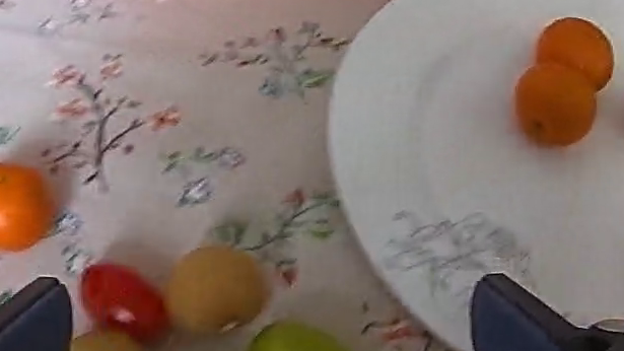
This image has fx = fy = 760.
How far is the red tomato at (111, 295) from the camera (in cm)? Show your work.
True span ≈ 2.8 cm
Opposite edges: (81, 283), (168, 318)
Span in pixels = √((168 − 81)² + (318 − 283)²) = 94 px
Distance from the camera = focal length × true span ÷ span in pixels = 760 × 2.8 ÷ 94 = 22.6 cm
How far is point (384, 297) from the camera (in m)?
0.23
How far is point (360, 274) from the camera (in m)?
0.24
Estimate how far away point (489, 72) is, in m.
0.30
